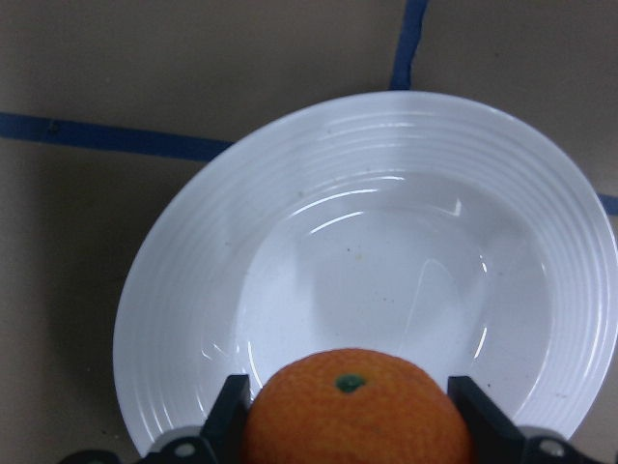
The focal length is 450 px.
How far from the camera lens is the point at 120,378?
176 millimetres

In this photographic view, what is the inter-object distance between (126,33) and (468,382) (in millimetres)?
176

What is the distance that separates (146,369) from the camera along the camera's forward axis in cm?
18.0

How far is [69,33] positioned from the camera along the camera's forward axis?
170 mm

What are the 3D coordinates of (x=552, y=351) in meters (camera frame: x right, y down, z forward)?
(0.114, 0.055, 0.211)

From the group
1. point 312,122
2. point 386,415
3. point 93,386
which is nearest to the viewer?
point 386,415

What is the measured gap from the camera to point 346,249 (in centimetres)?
20.2

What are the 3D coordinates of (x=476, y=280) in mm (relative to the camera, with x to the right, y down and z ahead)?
(80, 23, 216)

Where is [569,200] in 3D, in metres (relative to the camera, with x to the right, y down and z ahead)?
(0.105, -0.014, 0.183)

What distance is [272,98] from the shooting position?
186 millimetres

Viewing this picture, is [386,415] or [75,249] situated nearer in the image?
[386,415]

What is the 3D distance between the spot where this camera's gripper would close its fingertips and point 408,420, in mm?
29

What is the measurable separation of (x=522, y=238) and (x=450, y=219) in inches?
1.23

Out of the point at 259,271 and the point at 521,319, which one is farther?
the point at 521,319

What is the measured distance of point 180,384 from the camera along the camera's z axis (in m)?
0.187

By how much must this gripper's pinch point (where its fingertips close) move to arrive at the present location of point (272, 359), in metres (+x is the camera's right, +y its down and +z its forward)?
(-0.031, 0.001, 0.050)

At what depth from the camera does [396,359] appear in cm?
16.3

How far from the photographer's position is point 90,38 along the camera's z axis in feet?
0.562

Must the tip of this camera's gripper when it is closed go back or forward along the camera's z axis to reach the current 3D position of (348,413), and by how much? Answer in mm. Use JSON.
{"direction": "back", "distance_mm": 21}

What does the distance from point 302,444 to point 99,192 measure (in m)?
0.130

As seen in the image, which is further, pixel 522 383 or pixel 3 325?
pixel 522 383

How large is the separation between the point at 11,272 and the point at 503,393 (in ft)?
0.777

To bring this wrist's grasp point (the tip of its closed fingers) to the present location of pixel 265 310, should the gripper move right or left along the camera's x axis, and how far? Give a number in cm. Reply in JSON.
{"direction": "left", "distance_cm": 3.3}

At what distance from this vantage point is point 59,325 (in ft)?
0.665

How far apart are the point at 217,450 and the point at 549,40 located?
0.207 m

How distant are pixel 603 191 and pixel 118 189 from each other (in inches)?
9.01

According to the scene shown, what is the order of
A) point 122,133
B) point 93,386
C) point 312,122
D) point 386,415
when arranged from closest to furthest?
point 386,415 < point 312,122 < point 122,133 < point 93,386
